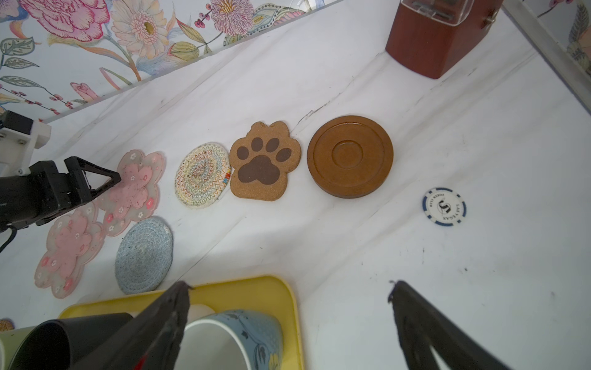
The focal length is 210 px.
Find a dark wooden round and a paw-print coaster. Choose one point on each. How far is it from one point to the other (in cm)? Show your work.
Dark wooden round: at (349, 148), depth: about 27.6 cm
Paw-print coaster: at (265, 154), depth: about 31.4 cm
Difference in the image plane: about 11.6 cm
Depth difference = 31.4 - 27.6 = 3.8 cm
Straight-line distance = sqrt(difference in the image plane^2 + depth difference^2) = sqrt(11.6^2 + 3.8^2) = 12.2 cm
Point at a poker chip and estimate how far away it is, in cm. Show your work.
Location: (444, 204)
Edge pixels: (444, 187), (444, 225)
Apparent span = 225 - 187 = 38 px
Physical span: about 3.9 cm
Distance from the camera = focal length * physical span / apparent span = 210 * 3.9 / 38 = 21.6 cm
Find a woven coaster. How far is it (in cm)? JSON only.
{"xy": [144, 253], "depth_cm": 31.7}
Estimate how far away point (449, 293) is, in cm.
20.2
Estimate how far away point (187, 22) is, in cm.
44.0
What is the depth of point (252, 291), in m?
0.252
